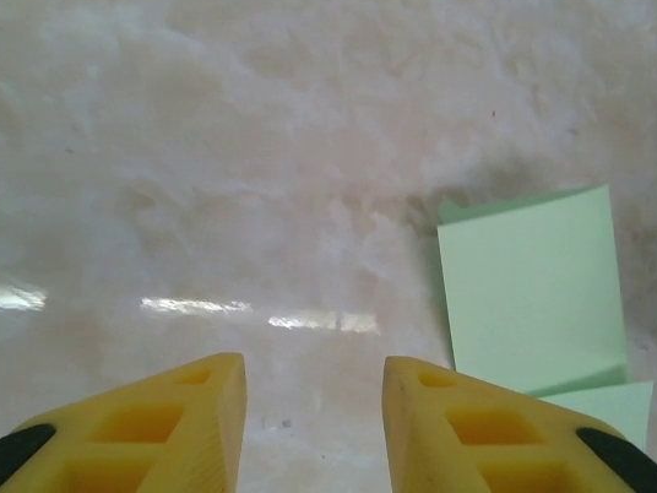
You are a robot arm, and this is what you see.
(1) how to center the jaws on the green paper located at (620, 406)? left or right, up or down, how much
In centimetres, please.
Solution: 15.7 to the right, then 13.0 down
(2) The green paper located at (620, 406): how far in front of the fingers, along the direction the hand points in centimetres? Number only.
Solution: 10.7
